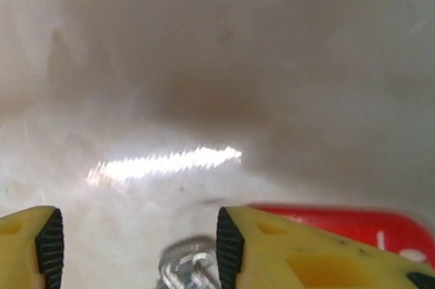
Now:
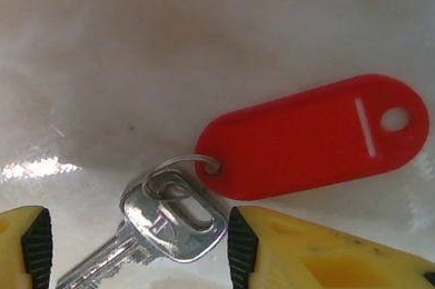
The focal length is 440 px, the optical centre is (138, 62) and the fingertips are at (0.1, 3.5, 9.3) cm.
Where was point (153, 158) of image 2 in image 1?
[198, 217]
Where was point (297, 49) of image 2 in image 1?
[329, 129]
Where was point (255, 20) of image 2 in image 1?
[289, 102]
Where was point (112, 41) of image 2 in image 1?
[162, 116]
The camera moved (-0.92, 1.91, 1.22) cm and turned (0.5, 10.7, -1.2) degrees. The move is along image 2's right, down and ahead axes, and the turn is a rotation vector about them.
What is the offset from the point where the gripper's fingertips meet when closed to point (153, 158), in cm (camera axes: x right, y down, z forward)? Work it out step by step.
Same point in image 1: (198, 217)
Lens distortion: small
Corrected for the turn = (198, 217) rotated by (-0.5, -10.7, 1.2) degrees = (112, 221)
Parallax in y = 221 - 158 = 63 px
Pixels from centre = 221 - 62 = 159 px
Depth = (focal length × move down - pixels from centre × move ahead) / parallax = (440 × 1.91 - 159 × 1.22) / 63 = (840.4 - 193.98) / 63 = 646.42 / 63 = 10.3 cm
Right of the camera = (x - centre x) × depth / focal length = (153 - 138) × 10.3 / 440 = 0.4 cm
Down from the camera = (y - centre y) × depth / focal length = (158 - 62) × 10.3 / 440 = 2.2 cm
From the fingertips = (right, down, depth) - fingertips = (0.4, 2.2, 10.3) - (0.1, 3.5, 9.3) = (0.3, -1.3, 1.0) cm
Would the fingertips close on that exact spot? maybe
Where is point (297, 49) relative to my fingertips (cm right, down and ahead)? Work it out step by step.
Same point in image 1: (329, 129)
Lens distortion: small
Corrected for the turn = (329, 129) rotated by (-0.5, -10.7, 1.2) degrees = (237, 132)
Parallax in y = 132 - 49 = 83 px
Pixels from centre = 132 - 62 = 70 px
Depth = (focal length × move down - pixels from centre × move ahead) / parallax = (440 × 1.91 - 70 × 1.22) / 83 = (840.4 - 85.4) / 83 = 755 / 83 = 9.1 cm
Right of the camera = (x - centre x) × depth / focal length = (297 - 138) × 9.1 / 440 = 3.3 cm
Down from the camera = (y - centre y) × depth / focal length = (49 - 62) × 9.1 / 440 = -0.3 cm
From the fingertips = (right, down, depth) - fingertips = (3.3, -0.3, 9.1) - (0.1, 3.5, 9.3) = (3.2, -3.8, -0.2) cm
Would the fingertips close on that exact spot? no
